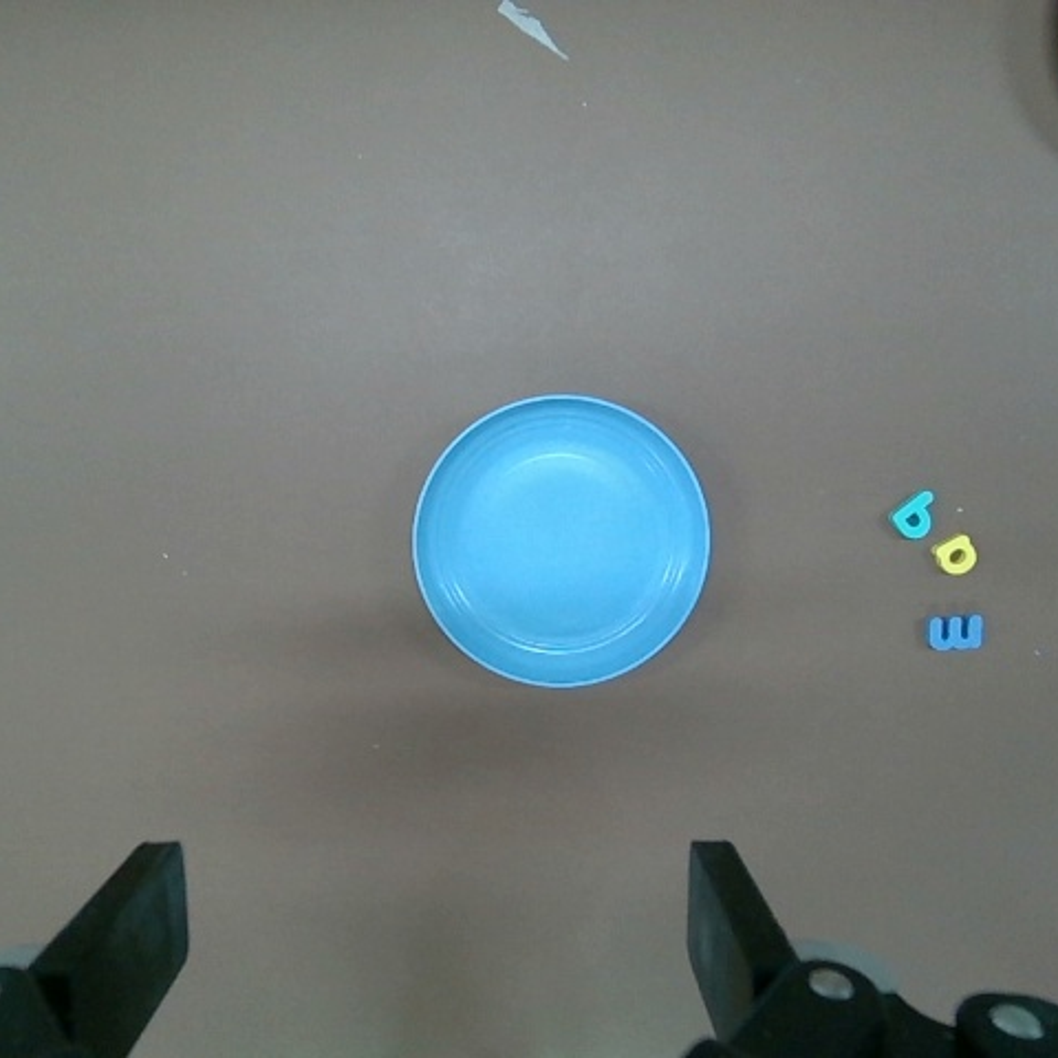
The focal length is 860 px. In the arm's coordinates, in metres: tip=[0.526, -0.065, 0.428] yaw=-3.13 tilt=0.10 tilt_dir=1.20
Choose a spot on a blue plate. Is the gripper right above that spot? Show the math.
Blue plate: at (563, 538)
Going straight down, the gripper lands at: (502, 515)
Gap right in the image ≈ 0.042 m
Gap up in the image ≈ -0.016 m
Image right, in the arm's axes = (cos(yaw), sin(yaw)) = (cos(-3.13), sin(-3.13)) = (-1.000, -0.012)
Image up, in the arm's axes = (-sin(yaw), cos(yaw)) = (0.012, -1.000)
Move = gap right × image right + gap up × image up = 0.042 × (-1.000, -0.012) + (-0.016) × (0.012, -1.000) = (-0.042, 0.015) m
Target = tip + move = (0.526, -0.065) + (-0.042, 0.015) = (0.484, -0.050) m
Distance to move = √((-0.042)² + 0.015²) = 0.045 m
Lined up (within 0.02 m)? 0.045 ≥ 0.02, so no
